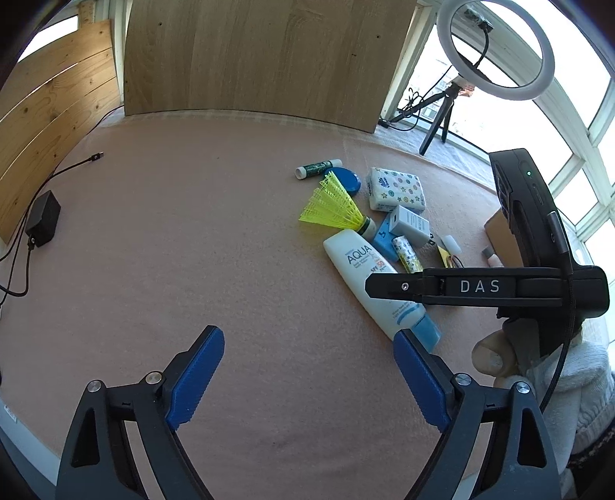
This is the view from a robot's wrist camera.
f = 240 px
(1) If I'm looking through this camera, how far away is the spot at [147, 224]? Tell me briefly.
Solution: Around 0.213 meters.
(2) How far is the spot at [318, 300] from where the picture was taken? Answer in a sentence.
Solution: I'd say 0.212 meters.
(3) Checking: how far is the sunscreen tube @ [353, 268] from my camera right now? Tell me briefly.
Solution: Maybe 0.216 meters.
